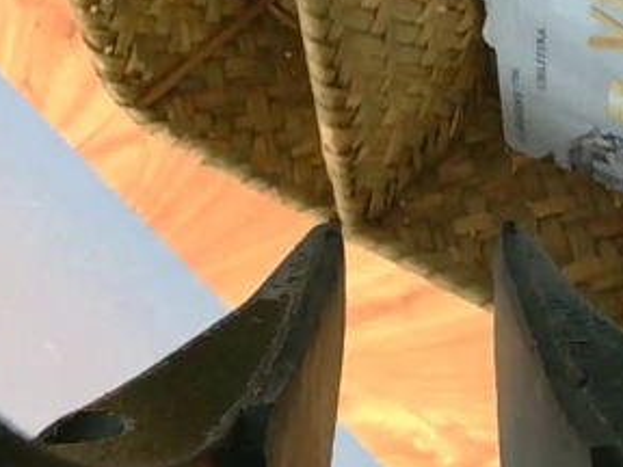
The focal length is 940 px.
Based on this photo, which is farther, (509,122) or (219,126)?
(219,126)

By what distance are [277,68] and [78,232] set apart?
1.016ft

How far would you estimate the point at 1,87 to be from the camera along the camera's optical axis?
1.793ft

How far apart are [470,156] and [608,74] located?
0.164 feet

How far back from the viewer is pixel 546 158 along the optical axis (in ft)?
0.750

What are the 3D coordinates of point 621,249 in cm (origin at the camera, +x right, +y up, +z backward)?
(7.1, -0.4, -20.9)

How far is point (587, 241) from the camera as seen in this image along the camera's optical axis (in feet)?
0.694

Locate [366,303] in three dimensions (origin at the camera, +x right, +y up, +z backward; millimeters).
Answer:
(24, -29, -401)

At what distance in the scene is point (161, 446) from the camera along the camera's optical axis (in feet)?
0.230

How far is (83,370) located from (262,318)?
459mm

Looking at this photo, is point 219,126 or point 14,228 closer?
point 219,126

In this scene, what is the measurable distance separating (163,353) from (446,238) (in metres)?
0.366

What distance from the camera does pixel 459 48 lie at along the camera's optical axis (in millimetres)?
222

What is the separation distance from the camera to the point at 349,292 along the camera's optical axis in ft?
1.328

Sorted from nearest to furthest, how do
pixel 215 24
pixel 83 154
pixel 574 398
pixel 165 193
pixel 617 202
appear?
1. pixel 574 398
2. pixel 617 202
3. pixel 215 24
4. pixel 165 193
5. pixel 83 154

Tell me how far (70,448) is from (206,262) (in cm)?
43.1

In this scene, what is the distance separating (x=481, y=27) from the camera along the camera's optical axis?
22.4 centimetres

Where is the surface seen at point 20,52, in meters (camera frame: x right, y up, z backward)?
(-0.139, 0.088, -0.464)

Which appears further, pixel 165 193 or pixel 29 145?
pixel 29 145

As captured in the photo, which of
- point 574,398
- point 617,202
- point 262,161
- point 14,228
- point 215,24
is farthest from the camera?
point 14,228

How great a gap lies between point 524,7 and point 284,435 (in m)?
0.144

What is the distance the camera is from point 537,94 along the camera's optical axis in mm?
214

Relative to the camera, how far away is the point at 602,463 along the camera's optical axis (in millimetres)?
62
